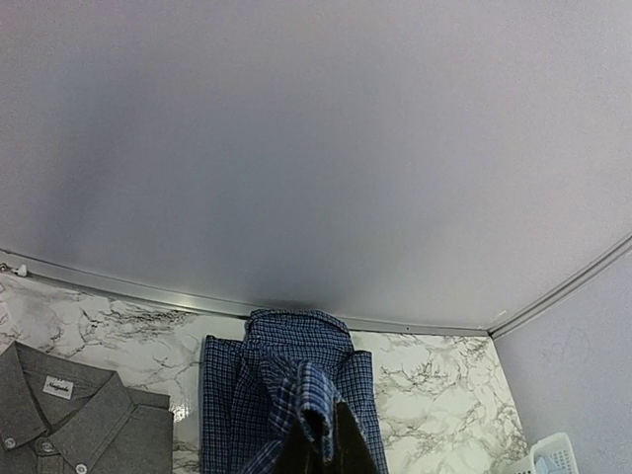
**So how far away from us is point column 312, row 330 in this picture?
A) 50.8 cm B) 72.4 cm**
A) 50.8 cm

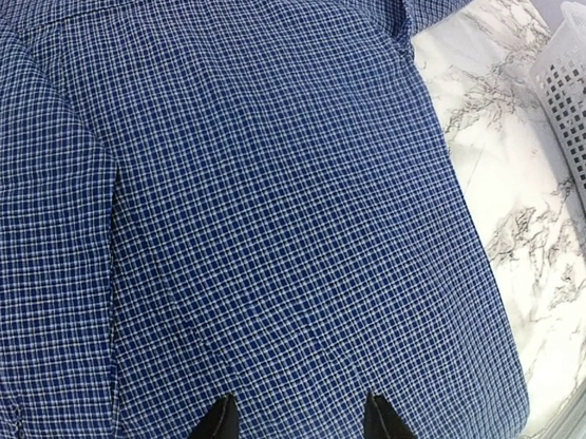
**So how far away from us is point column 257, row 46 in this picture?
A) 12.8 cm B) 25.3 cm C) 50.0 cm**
B) 25.3 cm

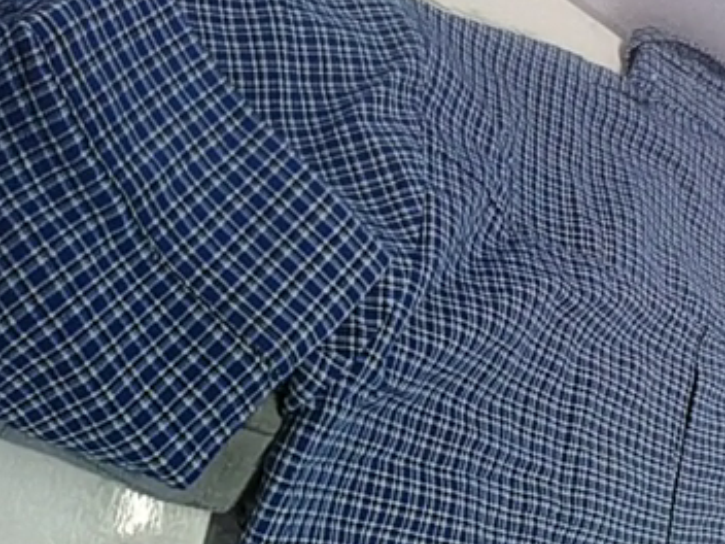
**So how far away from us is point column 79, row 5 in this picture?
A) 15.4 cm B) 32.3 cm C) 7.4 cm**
A) 15.4 cm

